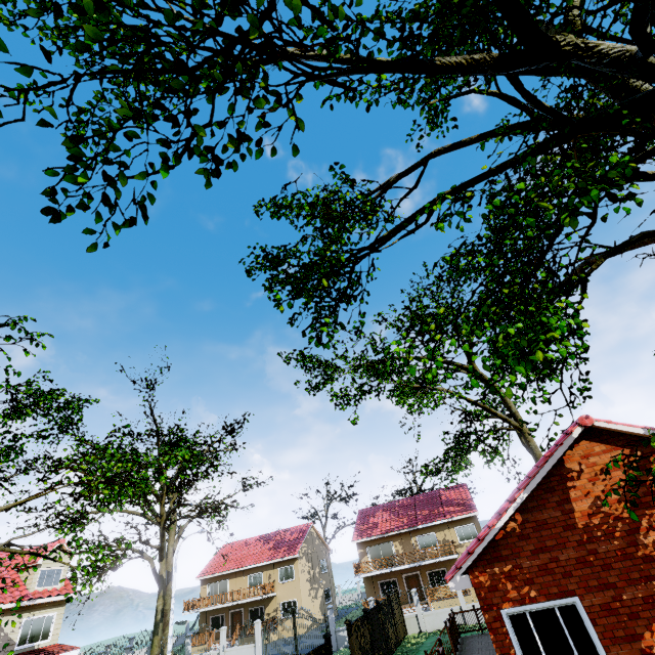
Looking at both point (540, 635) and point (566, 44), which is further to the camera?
point (540, 635)

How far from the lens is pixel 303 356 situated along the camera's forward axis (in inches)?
1662

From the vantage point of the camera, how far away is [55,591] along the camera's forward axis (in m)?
21.2

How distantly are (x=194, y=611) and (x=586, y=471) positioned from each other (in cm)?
4274

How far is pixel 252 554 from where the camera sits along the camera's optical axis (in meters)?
40.2

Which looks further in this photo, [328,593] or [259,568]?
[328,593]

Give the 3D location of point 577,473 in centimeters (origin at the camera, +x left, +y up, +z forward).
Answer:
(-760, -443, 995)

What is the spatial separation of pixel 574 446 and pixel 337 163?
1123 centimetres

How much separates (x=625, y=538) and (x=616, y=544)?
301 mm

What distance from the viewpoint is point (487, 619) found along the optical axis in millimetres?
9078

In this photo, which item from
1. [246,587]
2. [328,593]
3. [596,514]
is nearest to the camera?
[596,514]

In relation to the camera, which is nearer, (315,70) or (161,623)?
(315,70)

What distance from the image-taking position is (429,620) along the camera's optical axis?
22.9 m

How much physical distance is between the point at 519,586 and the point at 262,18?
42.8ft

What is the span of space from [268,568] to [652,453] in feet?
132

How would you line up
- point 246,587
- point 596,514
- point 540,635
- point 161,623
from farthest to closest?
point 246,587
point 161,623
point 596,514
point 540,635

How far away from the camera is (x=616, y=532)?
9016mm

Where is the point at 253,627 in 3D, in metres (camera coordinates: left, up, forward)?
(7.97, -32.27, 35.19)

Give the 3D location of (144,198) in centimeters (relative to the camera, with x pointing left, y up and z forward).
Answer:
(149, 105, 267)

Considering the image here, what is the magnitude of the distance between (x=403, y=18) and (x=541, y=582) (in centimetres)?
1313

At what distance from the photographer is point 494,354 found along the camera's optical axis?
28.4 ft

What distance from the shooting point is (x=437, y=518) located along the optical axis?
33.8m

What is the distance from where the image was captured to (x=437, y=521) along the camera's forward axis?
33.5m
